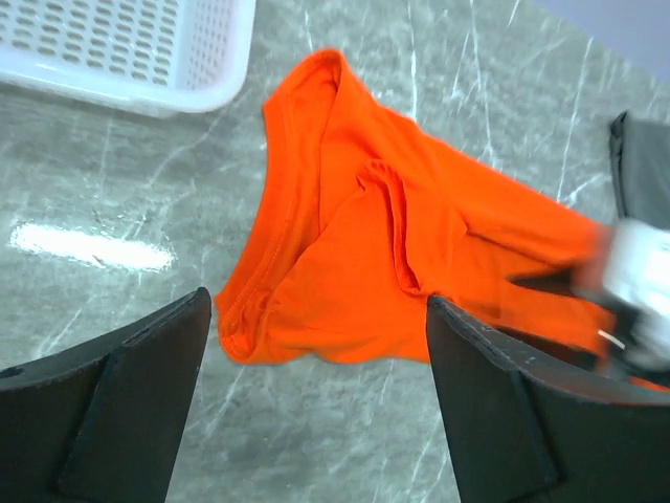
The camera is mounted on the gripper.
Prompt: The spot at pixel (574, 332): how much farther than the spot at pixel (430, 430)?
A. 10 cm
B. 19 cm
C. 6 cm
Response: A.

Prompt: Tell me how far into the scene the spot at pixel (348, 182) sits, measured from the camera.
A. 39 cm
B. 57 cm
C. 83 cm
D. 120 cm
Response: A.

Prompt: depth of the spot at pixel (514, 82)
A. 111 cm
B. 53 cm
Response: B.

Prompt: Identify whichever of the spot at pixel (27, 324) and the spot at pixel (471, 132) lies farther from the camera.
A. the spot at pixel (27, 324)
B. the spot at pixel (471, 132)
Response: B.

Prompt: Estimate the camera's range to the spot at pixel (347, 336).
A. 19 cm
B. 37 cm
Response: B.

